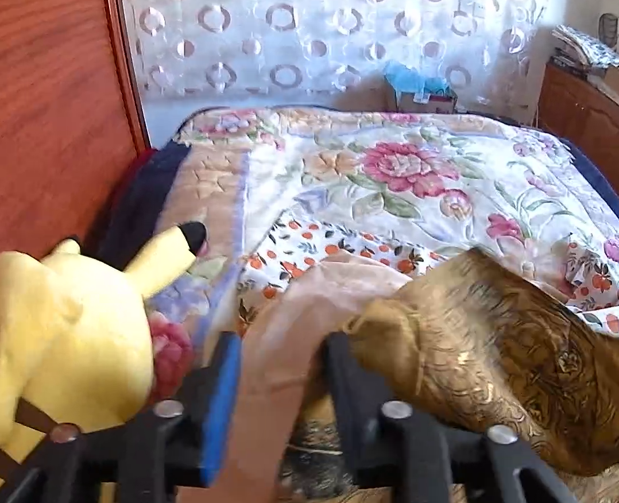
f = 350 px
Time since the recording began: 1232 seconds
From the camera's point of view, is the surface at column 266, row 10 more than 0.6 m away? Yes.
Which is the more distant of the surface at column 84, row 166 and the surface at column 471, row 213? The surface at column 471, row 213.
Which one's nearer, the orange-dotted cloth at column 339, row 244 or the yellow plush toy at column 63, row 343? The yellow plush toy.
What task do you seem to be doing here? I seem to be handling or sorting pieces of fabric on a bed.
Range to the floral quilt at column 406, row 170? Answer in metres. Round it. 0.85 m.
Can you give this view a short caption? A gripper reaches toward fabrics on a flowery bed, with a yellow plush toy at the left.
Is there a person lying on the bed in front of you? No, nobody is lying on the bed.
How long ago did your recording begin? 1232 seconds ago
